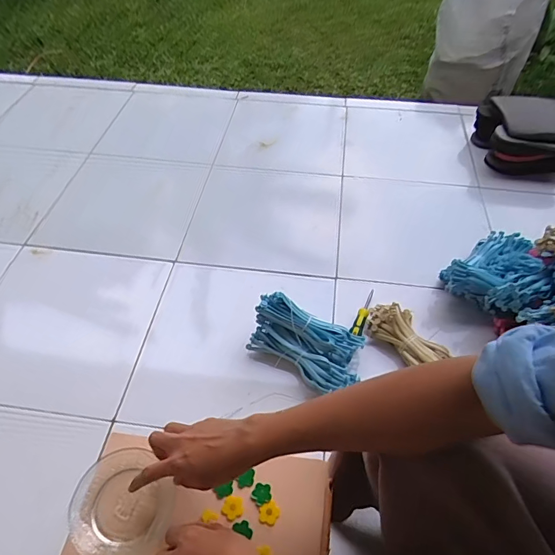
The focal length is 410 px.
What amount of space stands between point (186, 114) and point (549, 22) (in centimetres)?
145.5

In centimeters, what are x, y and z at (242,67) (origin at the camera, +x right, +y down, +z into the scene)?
(-17.1, -101.9, 201.3)

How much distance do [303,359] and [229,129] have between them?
3.407ft

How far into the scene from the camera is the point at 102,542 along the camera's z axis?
17.50 inches

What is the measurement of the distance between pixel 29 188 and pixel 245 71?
123.3cm

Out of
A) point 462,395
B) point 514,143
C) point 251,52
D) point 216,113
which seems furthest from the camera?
point 251,52

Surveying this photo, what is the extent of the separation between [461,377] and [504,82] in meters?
1.499

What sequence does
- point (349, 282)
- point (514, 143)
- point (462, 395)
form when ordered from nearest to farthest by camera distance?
point (462, 395), point (349, 282), point (514, 143)

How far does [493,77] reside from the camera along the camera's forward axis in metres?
1.596

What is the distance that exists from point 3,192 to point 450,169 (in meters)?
1.291

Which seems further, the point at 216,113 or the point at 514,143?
the point at 216,113

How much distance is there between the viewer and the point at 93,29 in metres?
2.198

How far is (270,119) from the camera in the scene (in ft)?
4.746

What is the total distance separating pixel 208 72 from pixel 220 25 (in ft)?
1.679

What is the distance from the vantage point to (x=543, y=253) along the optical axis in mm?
808

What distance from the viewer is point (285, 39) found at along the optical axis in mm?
2135

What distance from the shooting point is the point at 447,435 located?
1.095 feet

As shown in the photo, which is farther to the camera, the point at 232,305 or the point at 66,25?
the point at 66,25

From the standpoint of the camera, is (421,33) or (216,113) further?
(421,33)

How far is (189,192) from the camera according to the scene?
5.024 ft

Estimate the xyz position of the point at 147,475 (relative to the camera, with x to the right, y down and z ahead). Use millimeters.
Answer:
(-135, 206, 430)

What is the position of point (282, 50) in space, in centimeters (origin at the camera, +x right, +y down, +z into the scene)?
(2.3, -114.9, 209.2)

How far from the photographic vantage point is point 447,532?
37.9cm
